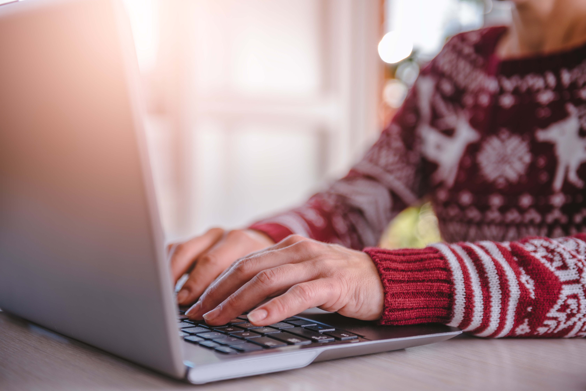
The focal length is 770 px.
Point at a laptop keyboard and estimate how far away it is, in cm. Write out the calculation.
Pixel: (257, 334)
Edge pixels: (180, 334), (357, 336)
Size in pixels = √((357 - 180)² + (336 - 334)²) = 177 px
Real size ≈ 13.6 cm
Distance from the camera = focal length · real size / size in pixels = 770 · 13.6 / 177 = 59.2 cm
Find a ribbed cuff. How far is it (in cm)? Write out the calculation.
Pixel: (414, 285)
Edge pixels: (374, 247), (445, 322)
Size in pixels = √((445 - 374)² + (322 - 247)²) = 103 px
Real size ≈ 8.7 cm
Distance from the camera = focal length · real size / size in pixels = 770 · 8.7 / 103 = 65.0 cm
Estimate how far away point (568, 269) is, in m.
0.671
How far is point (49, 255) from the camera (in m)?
0.568
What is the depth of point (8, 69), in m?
0.546
